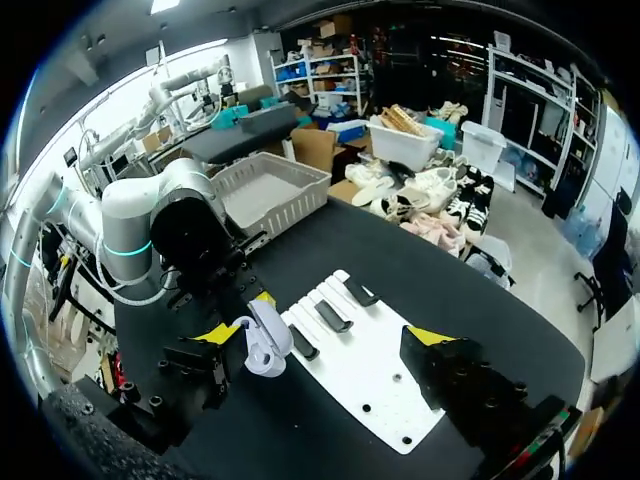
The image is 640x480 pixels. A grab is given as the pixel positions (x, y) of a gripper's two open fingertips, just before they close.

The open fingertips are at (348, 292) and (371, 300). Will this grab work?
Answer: No

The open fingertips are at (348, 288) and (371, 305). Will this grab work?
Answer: No

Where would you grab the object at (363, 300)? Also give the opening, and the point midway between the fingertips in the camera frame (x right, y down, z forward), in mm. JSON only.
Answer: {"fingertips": [[350, 304], [368, 289]], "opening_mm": 40, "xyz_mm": [57, 74, 333]}

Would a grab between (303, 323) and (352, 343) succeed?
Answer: No

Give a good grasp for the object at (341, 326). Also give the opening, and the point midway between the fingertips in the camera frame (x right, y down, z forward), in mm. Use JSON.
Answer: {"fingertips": [[323, 330], [343, 312]], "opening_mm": 43, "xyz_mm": [14, 108, 310]}

